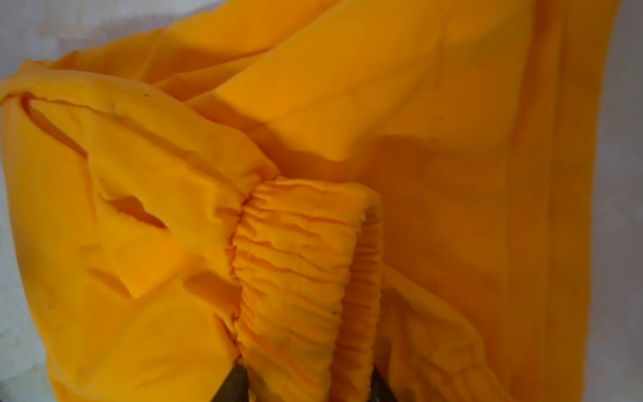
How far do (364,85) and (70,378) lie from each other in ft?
0.612

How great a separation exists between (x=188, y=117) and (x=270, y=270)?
5.7cm

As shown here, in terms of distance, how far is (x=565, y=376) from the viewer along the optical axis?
98 millimetres

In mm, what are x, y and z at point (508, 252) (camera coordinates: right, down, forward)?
(60, 16, 95)

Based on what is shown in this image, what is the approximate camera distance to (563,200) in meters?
0.092

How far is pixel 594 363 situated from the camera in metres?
0.095

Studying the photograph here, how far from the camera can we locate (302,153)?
0.100 m

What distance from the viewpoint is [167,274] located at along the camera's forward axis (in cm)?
10.6

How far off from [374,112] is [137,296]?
0.390 ft

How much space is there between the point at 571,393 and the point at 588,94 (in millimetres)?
90

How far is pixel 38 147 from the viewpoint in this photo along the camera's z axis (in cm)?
12.7

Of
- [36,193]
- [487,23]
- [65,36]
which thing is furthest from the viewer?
[65,36]

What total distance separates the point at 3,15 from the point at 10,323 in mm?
288

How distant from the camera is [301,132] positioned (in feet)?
0.320

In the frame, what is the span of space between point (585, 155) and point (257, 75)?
103 millimetres

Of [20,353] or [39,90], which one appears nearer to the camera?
[39,90]

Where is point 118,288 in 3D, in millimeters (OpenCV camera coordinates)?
(-95, 38, 121)

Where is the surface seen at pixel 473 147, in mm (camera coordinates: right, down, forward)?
(47, -15, 92)

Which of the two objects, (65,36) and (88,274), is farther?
(65,36)

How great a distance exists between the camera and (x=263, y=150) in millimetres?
103

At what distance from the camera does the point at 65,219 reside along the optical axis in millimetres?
127

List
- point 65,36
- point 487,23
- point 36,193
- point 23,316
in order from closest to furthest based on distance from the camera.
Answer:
point 487,23, point 36,193, point 65,36, point 23,316

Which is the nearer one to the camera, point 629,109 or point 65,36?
point 629,109
